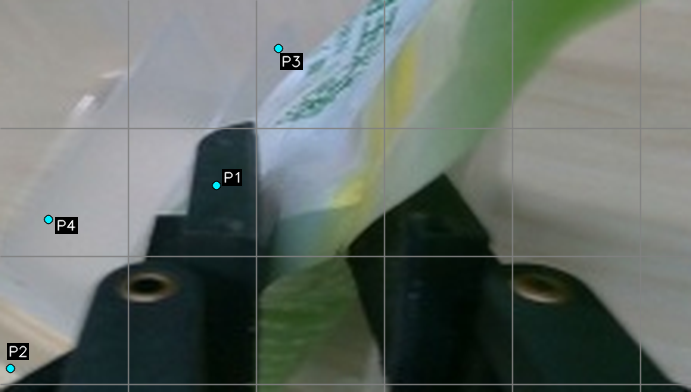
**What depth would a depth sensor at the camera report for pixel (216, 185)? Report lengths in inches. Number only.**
3.4

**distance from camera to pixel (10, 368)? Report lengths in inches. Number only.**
10.8

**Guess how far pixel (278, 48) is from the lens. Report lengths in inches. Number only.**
9.8

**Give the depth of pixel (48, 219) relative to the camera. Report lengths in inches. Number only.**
10.2

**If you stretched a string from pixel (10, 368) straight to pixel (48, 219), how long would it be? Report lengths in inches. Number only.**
2.7

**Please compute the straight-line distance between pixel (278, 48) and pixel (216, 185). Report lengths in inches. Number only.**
6.7

